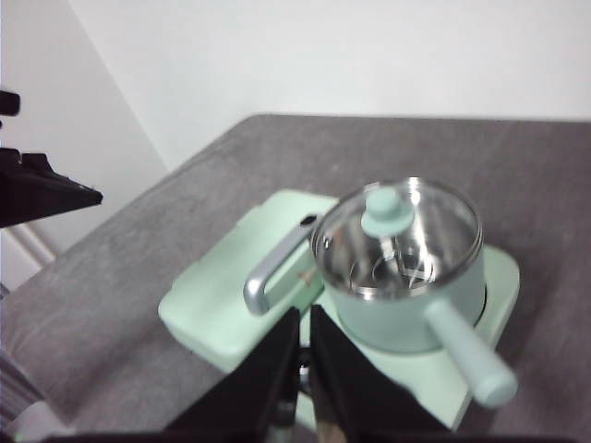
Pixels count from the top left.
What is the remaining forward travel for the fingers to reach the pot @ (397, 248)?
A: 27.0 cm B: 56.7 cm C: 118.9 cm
A
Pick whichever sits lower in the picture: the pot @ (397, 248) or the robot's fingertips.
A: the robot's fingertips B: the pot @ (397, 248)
A
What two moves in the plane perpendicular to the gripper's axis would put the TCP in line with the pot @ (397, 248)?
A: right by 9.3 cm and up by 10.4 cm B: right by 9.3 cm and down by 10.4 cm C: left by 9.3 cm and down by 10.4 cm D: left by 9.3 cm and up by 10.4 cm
B
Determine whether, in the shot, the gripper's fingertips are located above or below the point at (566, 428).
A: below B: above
B
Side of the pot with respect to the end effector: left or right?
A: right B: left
A
